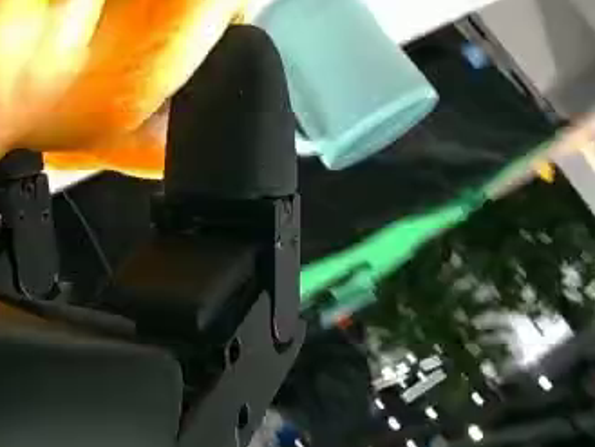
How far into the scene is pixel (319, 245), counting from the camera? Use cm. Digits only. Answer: 90.9
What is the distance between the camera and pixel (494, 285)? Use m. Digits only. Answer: 4.036
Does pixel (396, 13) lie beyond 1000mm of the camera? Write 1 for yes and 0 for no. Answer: 0
